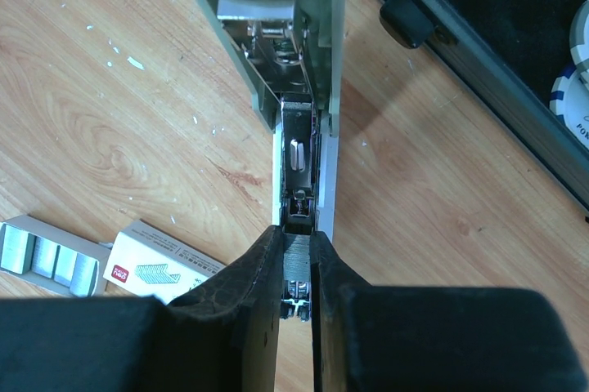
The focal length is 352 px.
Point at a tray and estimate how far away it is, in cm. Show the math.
Position in the image: (45, 257)
Edge pixels: (39, 287), (63, 230)
Span in pixels = sqrt((63 - 39)^2 + (287 - 230)^2) = 62 px
Real span: about 3.5 cm
Distance = focal length * real span / span in pixels = 352 * 3.5 / 62 = 19.9 cm
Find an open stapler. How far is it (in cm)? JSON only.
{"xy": [298, 155], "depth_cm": 13.0}
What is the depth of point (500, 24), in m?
0.121
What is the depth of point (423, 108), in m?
0.160
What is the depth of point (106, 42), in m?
0.165
